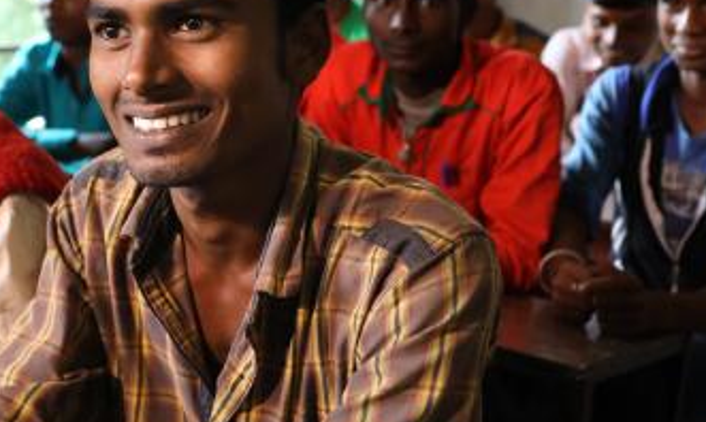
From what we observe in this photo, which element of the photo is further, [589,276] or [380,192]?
[589,276]

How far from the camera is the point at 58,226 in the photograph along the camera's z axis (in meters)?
1.31

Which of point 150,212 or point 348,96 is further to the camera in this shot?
point 348,96

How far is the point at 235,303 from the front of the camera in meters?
1.27

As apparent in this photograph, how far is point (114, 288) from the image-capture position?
4.15 feet

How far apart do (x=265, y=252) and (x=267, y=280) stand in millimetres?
32

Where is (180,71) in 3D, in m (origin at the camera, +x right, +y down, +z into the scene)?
(-0.17, -0.14, 1.18)

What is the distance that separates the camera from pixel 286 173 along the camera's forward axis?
1238 mm

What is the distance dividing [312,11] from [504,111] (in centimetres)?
145

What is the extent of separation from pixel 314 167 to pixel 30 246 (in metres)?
0.42

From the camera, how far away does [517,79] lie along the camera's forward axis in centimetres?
270

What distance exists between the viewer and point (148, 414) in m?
1.28

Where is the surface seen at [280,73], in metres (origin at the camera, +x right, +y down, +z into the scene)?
(-0.08, -0.14, 1.23)

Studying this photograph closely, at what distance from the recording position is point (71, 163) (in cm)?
350

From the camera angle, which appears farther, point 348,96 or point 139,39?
point 348,96

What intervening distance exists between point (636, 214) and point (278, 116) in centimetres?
165

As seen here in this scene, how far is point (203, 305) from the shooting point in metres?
1.28

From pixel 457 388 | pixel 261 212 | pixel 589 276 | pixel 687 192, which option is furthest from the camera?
pixel 687 192

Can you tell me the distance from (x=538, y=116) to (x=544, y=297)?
481 millimetres

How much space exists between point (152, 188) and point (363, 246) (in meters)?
0.28

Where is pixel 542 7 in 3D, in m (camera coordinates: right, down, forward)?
(0.93, -1.01, 6.13)

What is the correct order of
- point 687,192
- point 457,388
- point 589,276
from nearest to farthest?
1. point 457,388
2. point 589,276
3. point 687,192

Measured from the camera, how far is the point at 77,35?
3.70m
